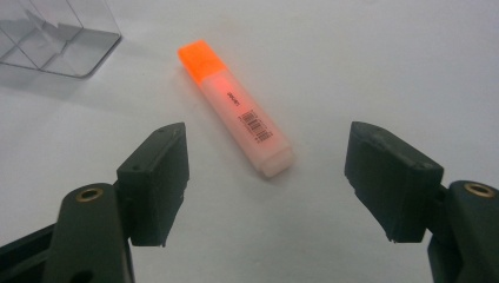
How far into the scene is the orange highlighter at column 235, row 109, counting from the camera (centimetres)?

Close to 16 centimetres.

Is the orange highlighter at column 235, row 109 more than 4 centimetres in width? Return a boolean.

false

